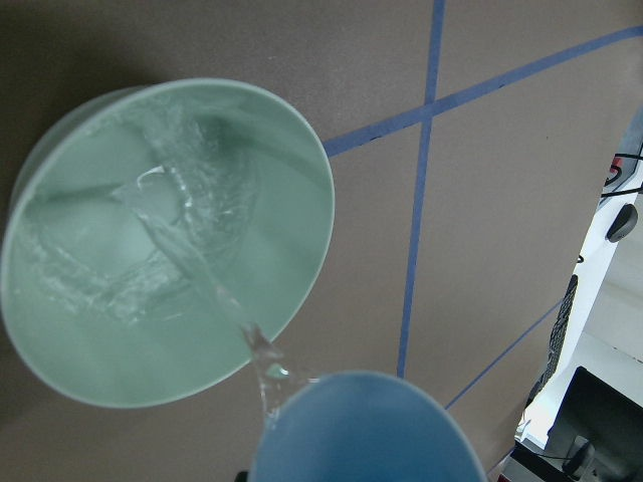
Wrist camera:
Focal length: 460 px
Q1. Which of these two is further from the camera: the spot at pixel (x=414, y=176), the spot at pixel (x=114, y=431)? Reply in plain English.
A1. That's the spot at pixel (x=414, y=176).

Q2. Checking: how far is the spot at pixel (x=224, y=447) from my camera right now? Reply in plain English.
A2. Maybe 292 mm.

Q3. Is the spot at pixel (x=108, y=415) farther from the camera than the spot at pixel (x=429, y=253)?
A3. No

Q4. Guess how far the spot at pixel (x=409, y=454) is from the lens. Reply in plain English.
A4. The spot at pixel (x=409, y=454) sits about 156 mm away.

